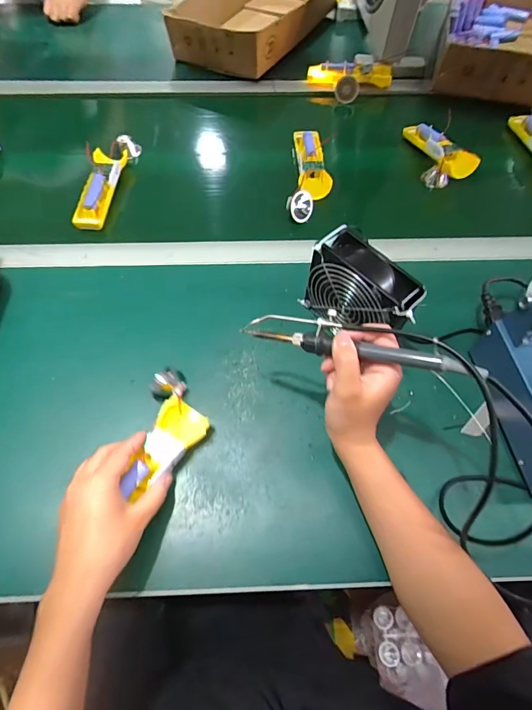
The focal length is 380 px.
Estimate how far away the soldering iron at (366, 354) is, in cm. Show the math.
Edges: (254, 337), (486, 370)
True span across the line of sight ≈ 20.7 cm
Span in the image = √((486 − 254)² + (370 − 337)²) = 234 px
Depth = focal length × true span / span in the image = 380 × 20.7 / 234 = 33.6 cm
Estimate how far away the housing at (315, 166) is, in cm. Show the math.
Edges: (310, 130), (316, 201)
True span across the line of sight ≈ 12.1 cm
Span in the image = √((316 − 310)² + (201 − 130)²) = 71 px
Depth = focal length × true span / span in the image = 380 × 12.1 / 71 = 64.8 cm
